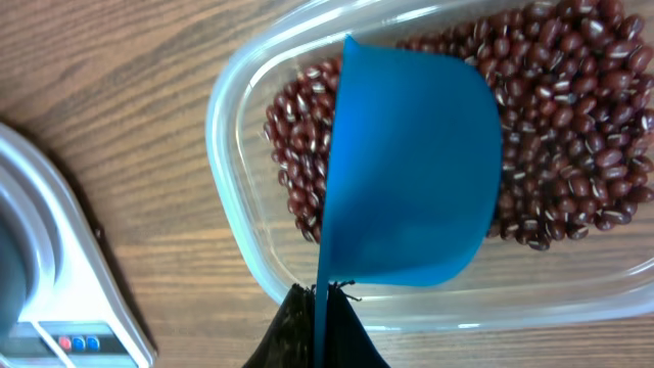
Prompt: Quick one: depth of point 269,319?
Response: 23.2 cm.

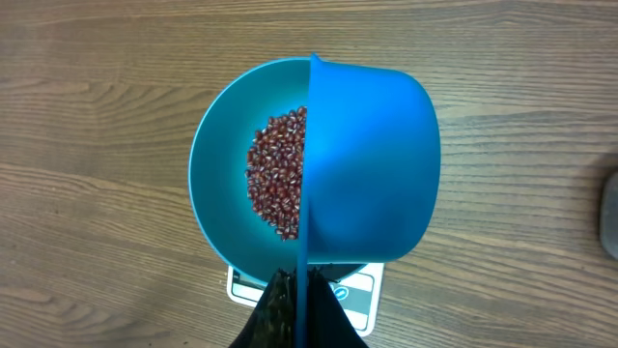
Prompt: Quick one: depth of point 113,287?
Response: 38.1 cm.

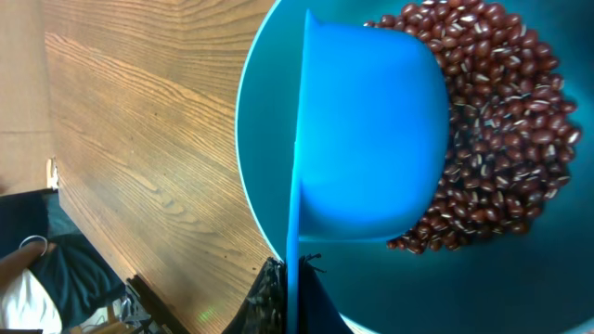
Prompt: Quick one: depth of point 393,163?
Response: 9.9 cm.

